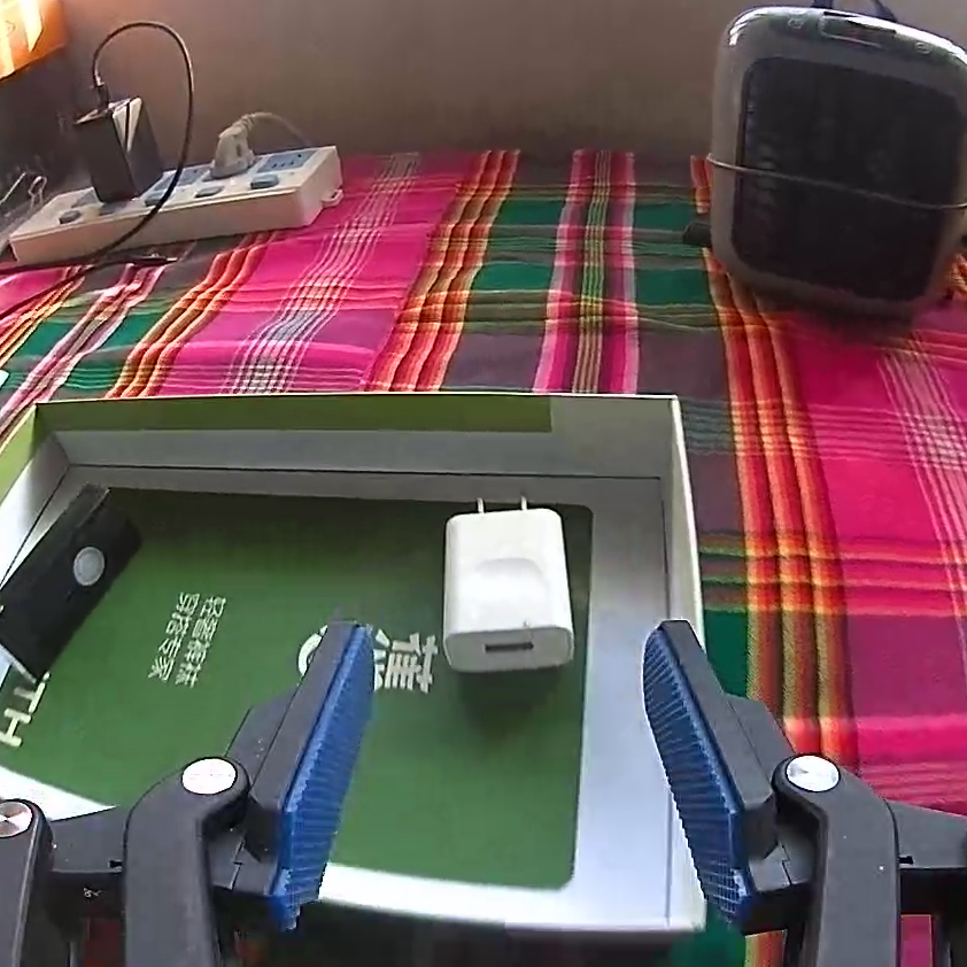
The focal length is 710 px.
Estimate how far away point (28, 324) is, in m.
0.362
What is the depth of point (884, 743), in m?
0.158
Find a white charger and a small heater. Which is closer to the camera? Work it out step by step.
White charger: at (503, 559), depth: about 18.6 cm
Small heater: at (841, 118), depth: about 23.6 cm
Compare the depths: 18.6 < 23.6
Closer to the camera: white charger
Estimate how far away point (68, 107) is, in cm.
54.9
